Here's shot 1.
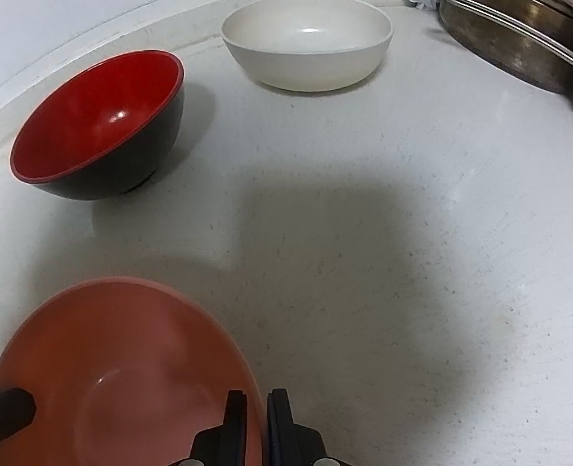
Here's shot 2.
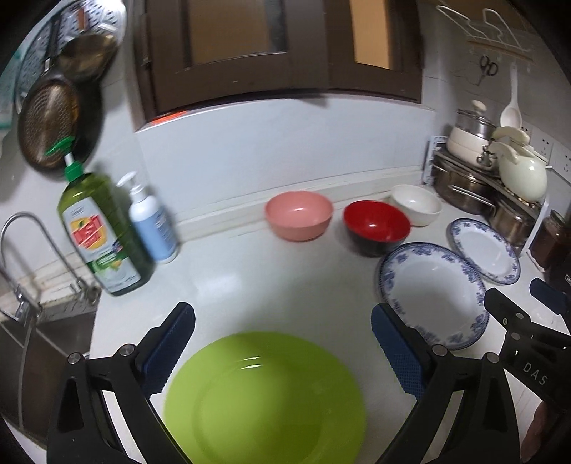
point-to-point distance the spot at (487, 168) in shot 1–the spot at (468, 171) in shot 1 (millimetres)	17
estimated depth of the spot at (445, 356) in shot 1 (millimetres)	139
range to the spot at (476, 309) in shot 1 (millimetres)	151
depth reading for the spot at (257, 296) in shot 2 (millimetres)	314
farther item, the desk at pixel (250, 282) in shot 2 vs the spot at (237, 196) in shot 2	spot at (237, 196) in shot 2
